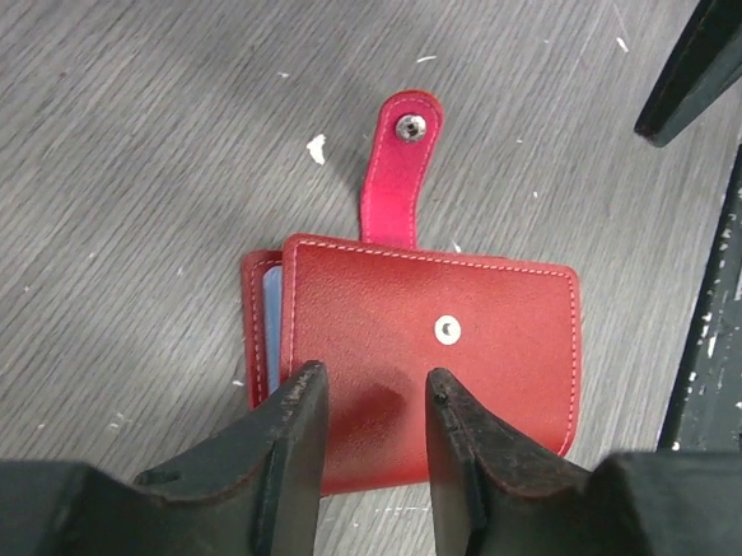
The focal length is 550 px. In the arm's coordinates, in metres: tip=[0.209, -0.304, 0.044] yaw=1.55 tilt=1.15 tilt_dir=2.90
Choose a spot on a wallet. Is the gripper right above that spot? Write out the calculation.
Wallet: pixel (396, 311)
Going straight down, the gripper lands at: (357, 378)
Error right in the image ≈ 0.012 m
Error up in the image ≈ 0.021 m
Image right, in the arm's axes = (cos(yaw), sin(yaw)) = (cos(1.55), sin(1.55)) = (0.021, 1.000)
Image up, in the arm's axes = (-sin(yaw), cos(yaw)) = (-1.000, 0.021)
Move = error right × image right + error up × image up = 0.012 × (0.021, 1.000) + 0.021 × (-1.000, 0.021) = (-0.021, 0.012) m
Goal = tip + move = (0.209, -0.304) + (-0.021, 0.012) = (0.188, -0.292) m
Distance to move = √((-0.021)² + 0.012²) = 0.024 m
Lined up (within 0.02 m)? 0.024 ≥ 0.02, so no
